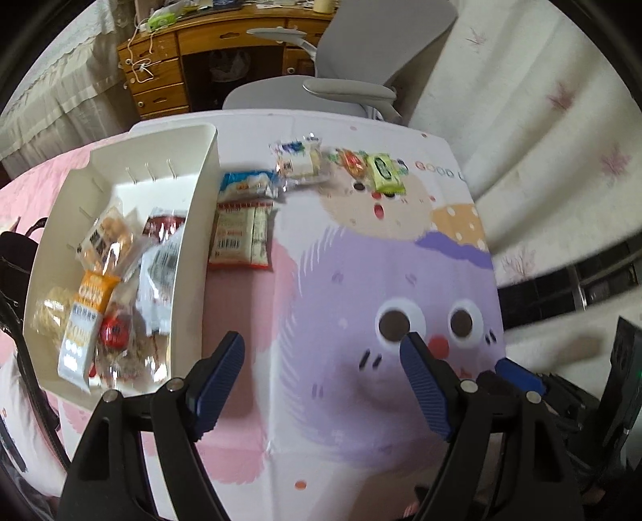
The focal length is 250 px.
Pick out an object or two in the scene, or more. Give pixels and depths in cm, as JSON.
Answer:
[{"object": "blue-and-white pouch", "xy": [249, 184], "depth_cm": 28.1}, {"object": "round red sweet", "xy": [114, 332], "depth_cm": 17.0}, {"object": "green packet", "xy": [383, 170], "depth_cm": 32.5}, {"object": "barcode", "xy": [228, 243], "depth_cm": 26.1}, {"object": "small orange sweet", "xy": [353, 162], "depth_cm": 31.9}, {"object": "white tray", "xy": [193, 248], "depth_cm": 20.5}]

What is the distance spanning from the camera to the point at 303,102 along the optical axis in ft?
2.234

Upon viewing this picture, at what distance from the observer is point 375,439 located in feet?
0.726

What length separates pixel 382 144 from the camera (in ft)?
1.224

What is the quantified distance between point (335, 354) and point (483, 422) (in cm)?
20.3

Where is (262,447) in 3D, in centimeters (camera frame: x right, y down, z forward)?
(-6.0, 18.2, 20.4)

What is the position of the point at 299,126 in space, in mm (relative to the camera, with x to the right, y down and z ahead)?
(-34, -244, 363)

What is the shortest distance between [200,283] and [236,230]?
7.6 centimetres

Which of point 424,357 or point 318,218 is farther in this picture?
point 318,218

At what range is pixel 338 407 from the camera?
0.230 m

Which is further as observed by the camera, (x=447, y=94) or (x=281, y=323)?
(x=447, y=94)

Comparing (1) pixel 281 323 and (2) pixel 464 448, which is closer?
(2) pixel 464 448

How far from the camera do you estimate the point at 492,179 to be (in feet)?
1.086

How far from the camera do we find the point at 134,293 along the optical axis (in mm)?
197

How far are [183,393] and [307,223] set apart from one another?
0.253 m

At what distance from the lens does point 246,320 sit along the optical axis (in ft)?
0.816

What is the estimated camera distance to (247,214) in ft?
0.899

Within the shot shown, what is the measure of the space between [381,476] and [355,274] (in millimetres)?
246
